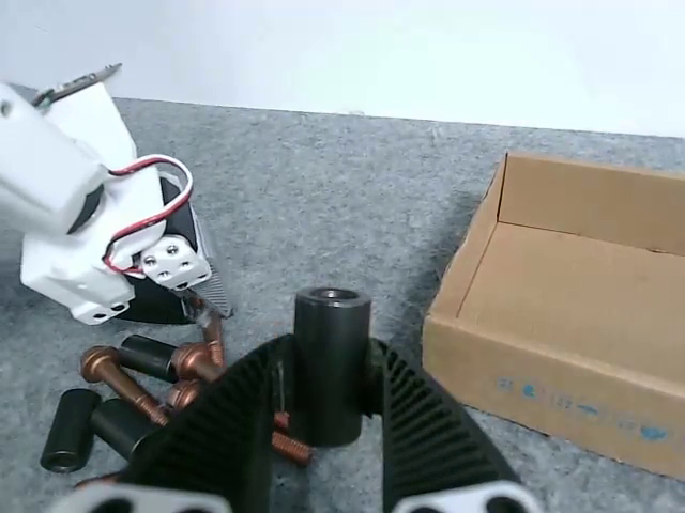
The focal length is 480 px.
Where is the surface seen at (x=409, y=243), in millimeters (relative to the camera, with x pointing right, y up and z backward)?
(36, 9, -318)

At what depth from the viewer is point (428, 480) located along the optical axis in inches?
3.22

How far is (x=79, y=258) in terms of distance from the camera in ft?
0.657

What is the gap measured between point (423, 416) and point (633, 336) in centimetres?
19.4

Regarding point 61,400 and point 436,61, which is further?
point 436,61

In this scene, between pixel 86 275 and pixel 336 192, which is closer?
pixel 86 275

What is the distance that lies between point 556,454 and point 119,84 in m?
0.578

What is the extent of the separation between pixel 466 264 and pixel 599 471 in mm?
109

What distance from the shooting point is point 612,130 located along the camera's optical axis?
1.347 ft

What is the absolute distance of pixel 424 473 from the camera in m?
0.083

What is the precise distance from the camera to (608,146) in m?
0.392

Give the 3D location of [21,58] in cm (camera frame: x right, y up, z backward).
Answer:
(-40.8, 24.4, -58.7)

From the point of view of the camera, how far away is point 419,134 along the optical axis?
43.6 centimetres

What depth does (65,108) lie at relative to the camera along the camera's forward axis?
0.710 feet

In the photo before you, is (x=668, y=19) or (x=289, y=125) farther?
(x=289, y=125)

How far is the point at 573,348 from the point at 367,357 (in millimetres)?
158

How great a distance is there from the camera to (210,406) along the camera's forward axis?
9.5cm

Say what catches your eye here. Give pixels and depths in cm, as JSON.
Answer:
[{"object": "black sleeve", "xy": [333, 369], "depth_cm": 11.9}, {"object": "cardboard box", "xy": [557, 364], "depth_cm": 17.6}]
